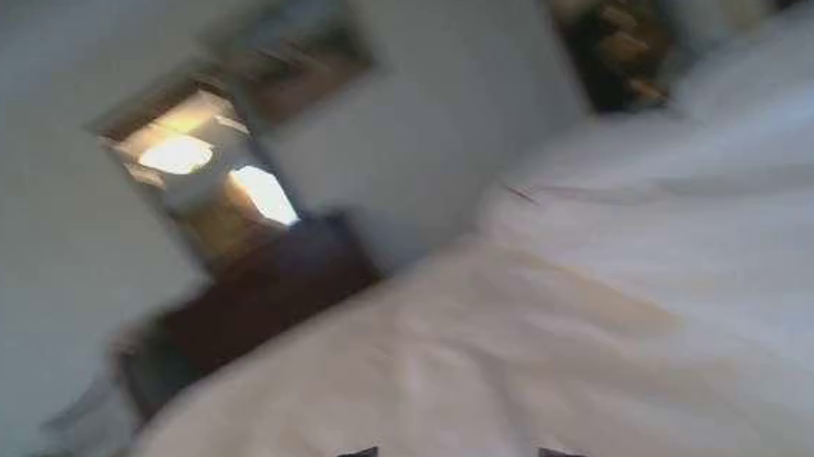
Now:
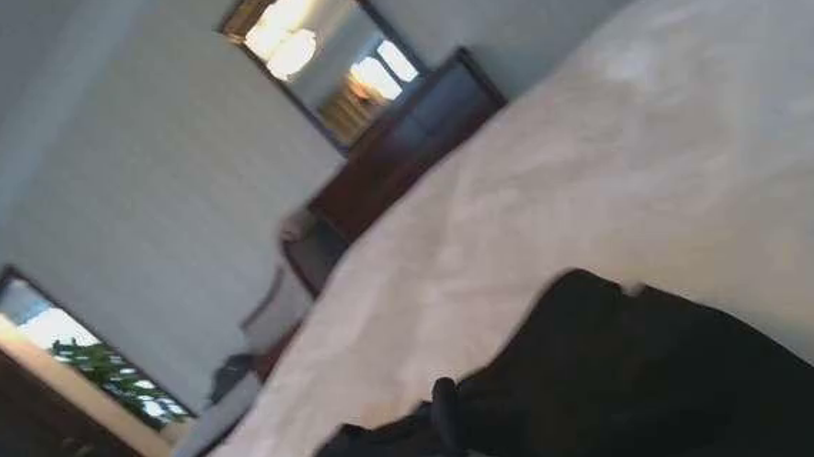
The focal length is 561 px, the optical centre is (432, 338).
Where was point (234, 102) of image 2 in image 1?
[99, 198]
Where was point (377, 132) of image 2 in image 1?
[241, 264]
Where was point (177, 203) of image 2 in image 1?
[4, 282]
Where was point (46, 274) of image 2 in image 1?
out of view
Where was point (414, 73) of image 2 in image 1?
[291, 213]
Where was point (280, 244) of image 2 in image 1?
[113, 356]
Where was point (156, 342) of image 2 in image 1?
out of view
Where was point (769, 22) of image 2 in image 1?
[478, 438]
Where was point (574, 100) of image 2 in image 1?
[376, 375]
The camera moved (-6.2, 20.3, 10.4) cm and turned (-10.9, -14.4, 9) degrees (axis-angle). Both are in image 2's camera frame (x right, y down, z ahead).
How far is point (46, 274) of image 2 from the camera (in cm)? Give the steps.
Same point in image 1: out of view, so can't triangulate
Depth ≈ 371.1 cm
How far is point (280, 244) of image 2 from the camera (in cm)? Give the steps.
Same point in image 1: (113, 356)
Lens distortion: small
Corrected for the turn = (113, 356) rotated by (10.9, 14.4, -9) degrees = (276, 287)
Shift in y = 287 − 244 = 43 px
Pixels from centre = 287 − 338 = -51 px
Depth = (focal length × move down − pixels from centre × move ahead) ÷ shift = (561 × 20.3 − (-51) × 10.4) ÷ 43 = (11388.3 − (-530.4)) ÷ 43 = 11918.7 ÷ 43 = 277.2 cm
